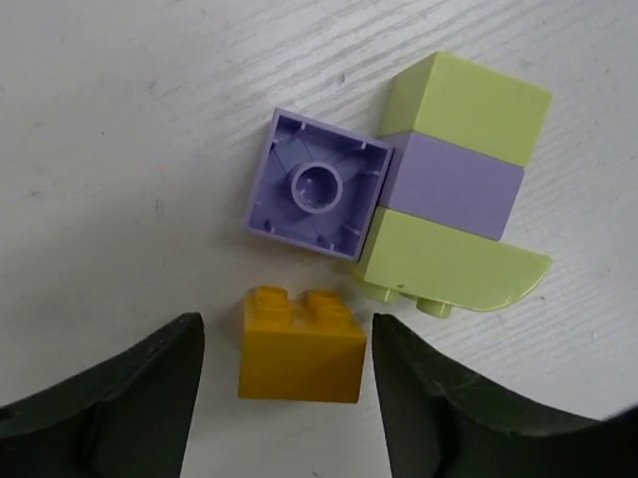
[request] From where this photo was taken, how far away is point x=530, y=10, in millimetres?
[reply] The distance between the lens and point x=530, y=10 is 152 millimetres.
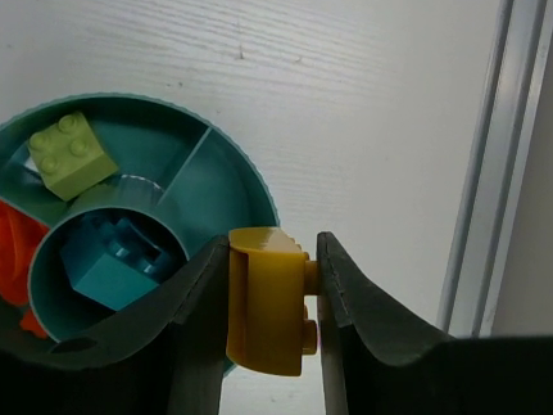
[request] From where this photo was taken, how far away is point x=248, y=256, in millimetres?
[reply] The distance between the lens and point x=248, y=256 is 132 millimetres.
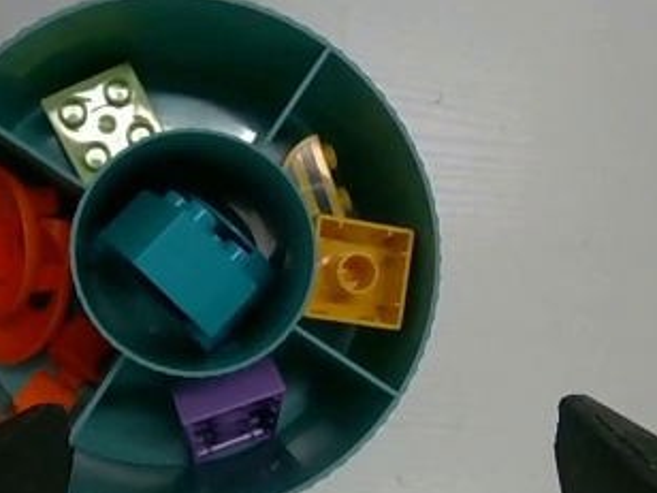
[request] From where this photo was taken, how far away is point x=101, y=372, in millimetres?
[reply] The distance between the lens and point x=101, y=372 is 275 millimetres.
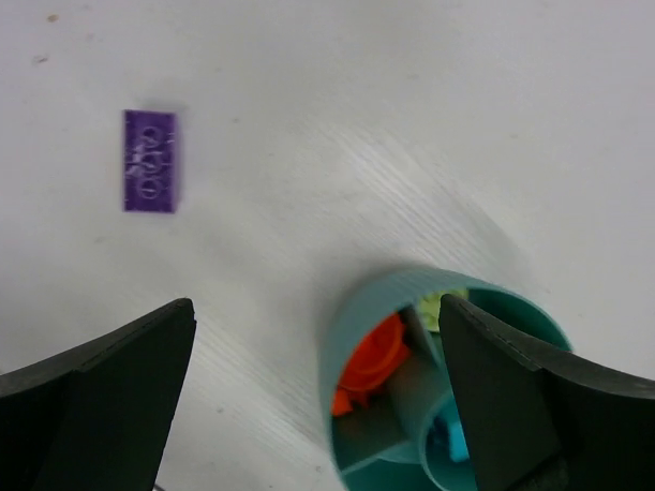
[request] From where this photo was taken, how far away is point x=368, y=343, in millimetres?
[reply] The distance between the lens and point x=368, y=343 is 259 millimetres.
